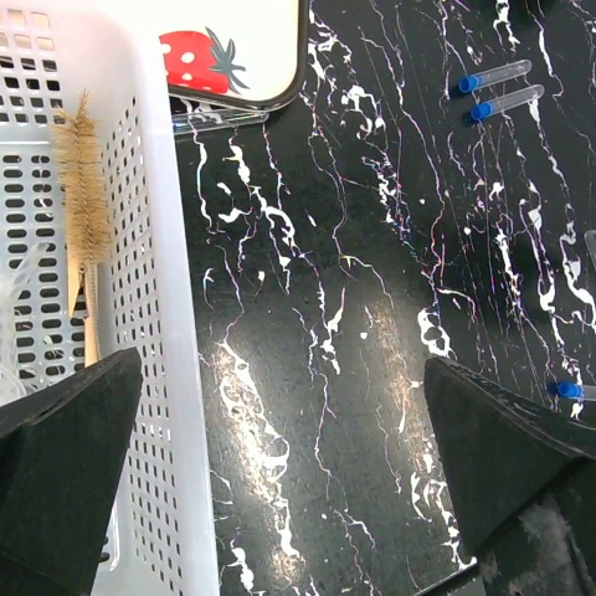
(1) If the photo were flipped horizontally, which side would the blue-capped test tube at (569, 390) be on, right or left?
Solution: left
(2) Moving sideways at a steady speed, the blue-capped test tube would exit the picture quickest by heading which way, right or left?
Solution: right
